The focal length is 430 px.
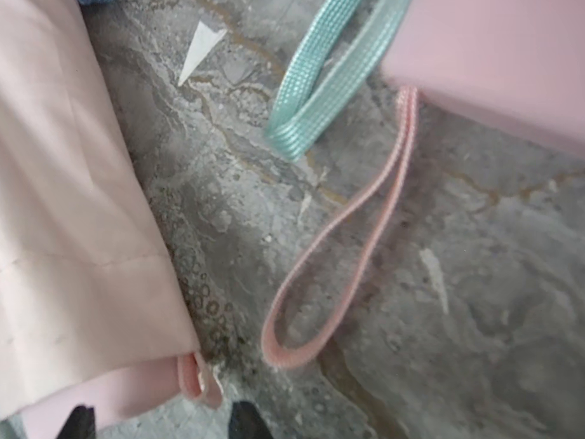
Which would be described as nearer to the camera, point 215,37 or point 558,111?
point 558,111

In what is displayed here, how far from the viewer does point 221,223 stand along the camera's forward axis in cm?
12.6

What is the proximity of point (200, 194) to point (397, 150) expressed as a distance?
0.190 feet

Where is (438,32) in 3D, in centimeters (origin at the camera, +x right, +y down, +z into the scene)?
(2.4, -3.2, 8.5)

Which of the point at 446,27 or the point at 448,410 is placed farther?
the point at 448,410

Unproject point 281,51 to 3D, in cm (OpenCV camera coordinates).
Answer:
(-0.4, -4.4, 11.9)

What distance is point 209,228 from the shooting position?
4.98 inches

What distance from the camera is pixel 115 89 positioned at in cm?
13.4

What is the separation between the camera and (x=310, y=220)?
11.9cm

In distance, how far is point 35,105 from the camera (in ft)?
0.339

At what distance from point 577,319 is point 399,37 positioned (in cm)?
6.3

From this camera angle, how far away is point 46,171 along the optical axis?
0.102 metres

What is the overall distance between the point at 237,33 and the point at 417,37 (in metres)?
0.056

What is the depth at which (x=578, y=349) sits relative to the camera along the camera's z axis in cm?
10.6

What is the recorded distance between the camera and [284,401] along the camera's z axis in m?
0.123

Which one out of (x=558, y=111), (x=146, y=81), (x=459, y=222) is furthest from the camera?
(x=146, y=81)

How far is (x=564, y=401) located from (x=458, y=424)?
0.020m

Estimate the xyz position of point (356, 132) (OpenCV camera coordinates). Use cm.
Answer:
(1.4, -2.1, 11.5)

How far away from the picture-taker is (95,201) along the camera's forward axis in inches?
4.16

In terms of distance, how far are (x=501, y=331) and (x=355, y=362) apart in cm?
3.1

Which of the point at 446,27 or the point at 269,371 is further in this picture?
the point at 269,371

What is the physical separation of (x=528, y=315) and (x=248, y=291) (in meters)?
0.062

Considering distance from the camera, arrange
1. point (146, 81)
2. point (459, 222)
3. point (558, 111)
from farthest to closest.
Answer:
point (146, 81) → point (459, 222) → point (558, 111)
